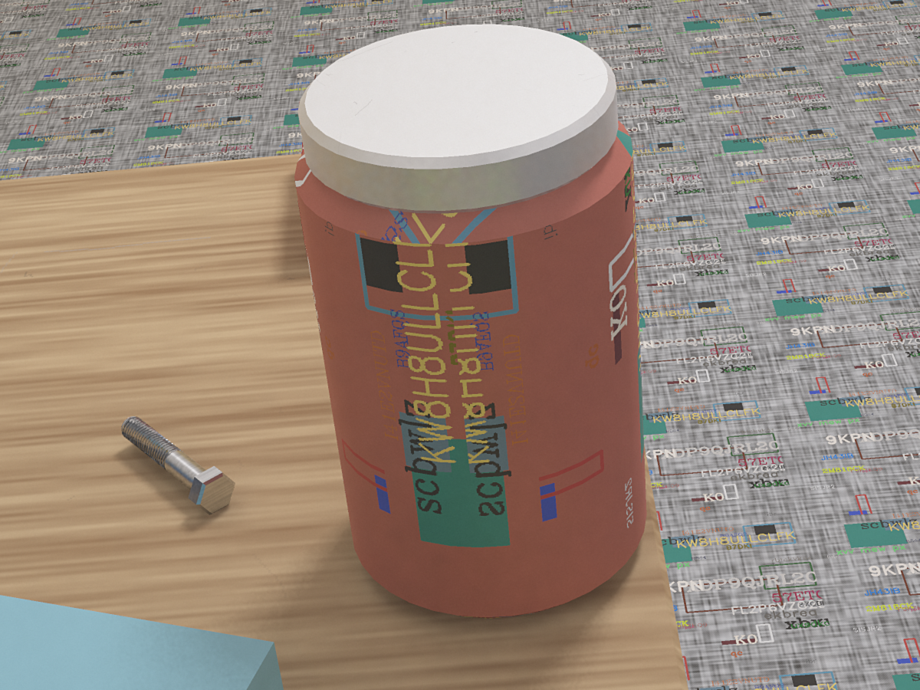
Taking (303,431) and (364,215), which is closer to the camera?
(364,215)

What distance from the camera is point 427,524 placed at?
0.454m

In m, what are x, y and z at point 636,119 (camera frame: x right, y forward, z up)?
(0.279, 2.713, 0.355)

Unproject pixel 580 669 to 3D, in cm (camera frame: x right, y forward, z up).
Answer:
(3.2, 45.6, -8.6)

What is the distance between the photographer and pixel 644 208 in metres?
2.476

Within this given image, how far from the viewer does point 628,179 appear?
426mm

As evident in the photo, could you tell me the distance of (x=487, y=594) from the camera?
0.463 metres

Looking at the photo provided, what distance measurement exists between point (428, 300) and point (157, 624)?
4.14 inches

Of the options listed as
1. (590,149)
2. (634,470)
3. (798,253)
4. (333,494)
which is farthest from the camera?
(798,253)

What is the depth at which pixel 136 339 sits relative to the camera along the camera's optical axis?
0.613 m

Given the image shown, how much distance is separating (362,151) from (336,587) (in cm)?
14.6

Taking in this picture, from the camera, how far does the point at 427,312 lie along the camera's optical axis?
41.4 cm

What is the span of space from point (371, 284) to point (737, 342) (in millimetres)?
1795

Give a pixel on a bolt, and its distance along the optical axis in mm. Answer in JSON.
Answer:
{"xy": [181, 466], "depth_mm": 531}

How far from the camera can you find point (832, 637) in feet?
5.654

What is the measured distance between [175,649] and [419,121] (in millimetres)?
141

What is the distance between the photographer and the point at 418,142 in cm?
40.3

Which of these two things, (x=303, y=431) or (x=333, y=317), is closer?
(x=333, y=317)
